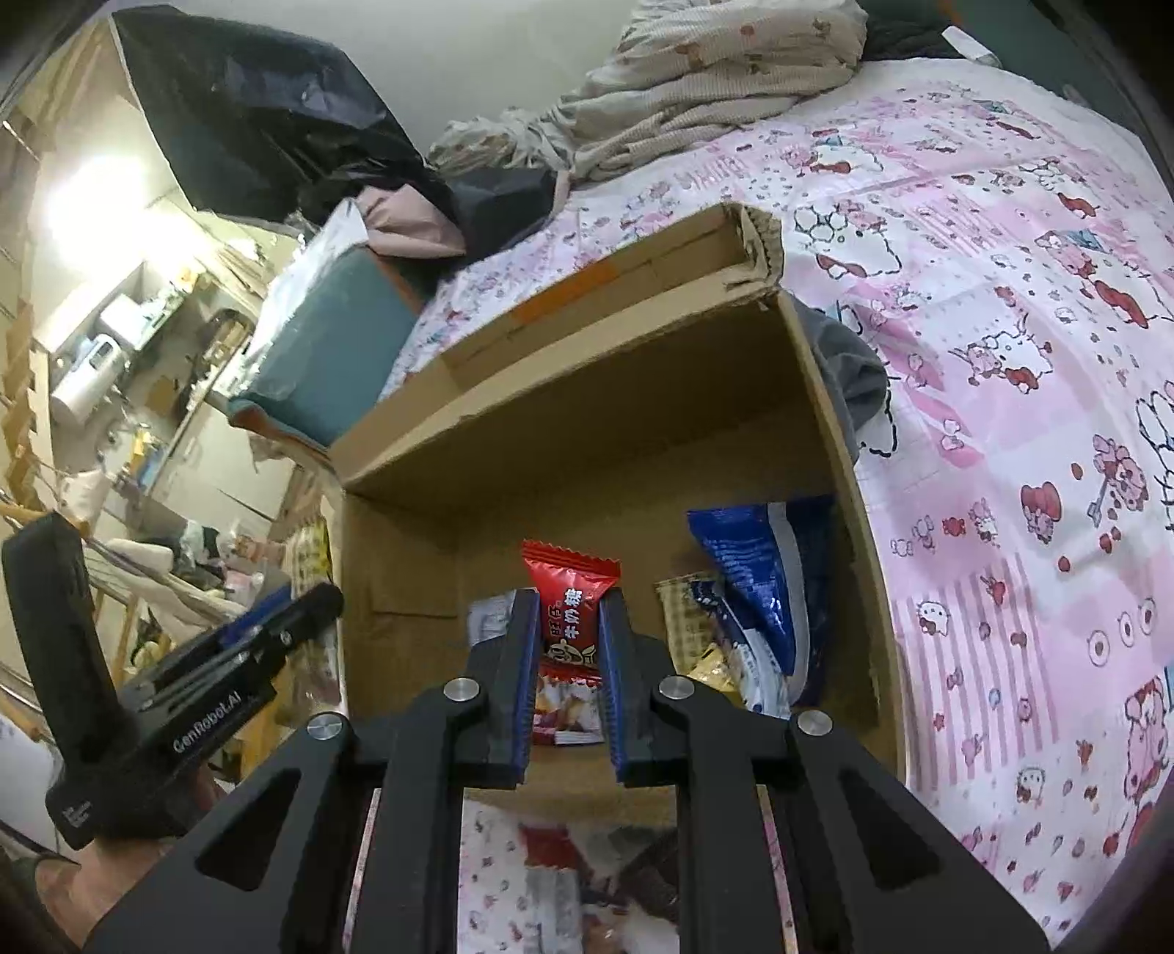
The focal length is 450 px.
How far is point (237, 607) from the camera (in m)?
1.257
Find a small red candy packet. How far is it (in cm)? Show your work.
Location: (572, 581)
Endpoints: (547, 655), (573, 551)
Span in the image = √((573 - 547)² + (655 - 551)²) = 107 px
True span ≈ 2.9 cm
Depth = focal length · true span / span in the image = 450 · 2.9 / 107 = 12.2 cm
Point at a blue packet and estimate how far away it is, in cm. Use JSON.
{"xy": [772, 551], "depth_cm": 19.0}
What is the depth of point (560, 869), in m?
0.191
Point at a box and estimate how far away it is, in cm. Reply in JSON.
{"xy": [588, 425], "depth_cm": 23.3}
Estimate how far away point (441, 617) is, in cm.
31.5
